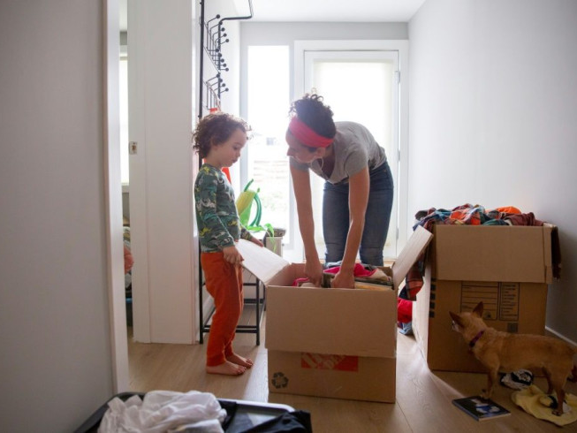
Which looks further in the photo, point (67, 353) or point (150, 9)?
point (150, 9)

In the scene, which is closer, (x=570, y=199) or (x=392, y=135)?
(x=570, y=199)

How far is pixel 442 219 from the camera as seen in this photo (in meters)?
1.82

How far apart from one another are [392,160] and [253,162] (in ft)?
4.79

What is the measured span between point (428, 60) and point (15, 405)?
3.74m

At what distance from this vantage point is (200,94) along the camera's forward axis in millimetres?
2092

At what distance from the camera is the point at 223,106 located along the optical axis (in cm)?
311

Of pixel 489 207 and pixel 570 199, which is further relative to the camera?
pixel 489 207

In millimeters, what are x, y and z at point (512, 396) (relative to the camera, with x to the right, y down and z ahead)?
(835, 669, 1514)

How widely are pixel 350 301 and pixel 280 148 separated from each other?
10.1ft

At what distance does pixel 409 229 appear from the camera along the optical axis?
4.22 meters

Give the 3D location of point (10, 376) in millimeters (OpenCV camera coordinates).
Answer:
(-478, 274, 677)

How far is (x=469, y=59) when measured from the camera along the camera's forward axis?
8.95 feet

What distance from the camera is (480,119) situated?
2.53 meters

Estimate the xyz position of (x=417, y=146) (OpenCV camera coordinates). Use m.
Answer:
(1.23, -0.67, 3.86)

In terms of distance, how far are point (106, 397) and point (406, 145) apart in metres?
3.73

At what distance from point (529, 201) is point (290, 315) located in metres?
1.38

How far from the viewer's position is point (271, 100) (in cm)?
420

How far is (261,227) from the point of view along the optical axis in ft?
8.85

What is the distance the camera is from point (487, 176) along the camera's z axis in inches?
95.9

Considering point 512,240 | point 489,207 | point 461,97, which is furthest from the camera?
point 461,97

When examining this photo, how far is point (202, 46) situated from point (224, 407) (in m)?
1.70

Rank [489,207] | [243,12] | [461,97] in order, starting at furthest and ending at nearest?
[243,12], [461,97], [489,207]
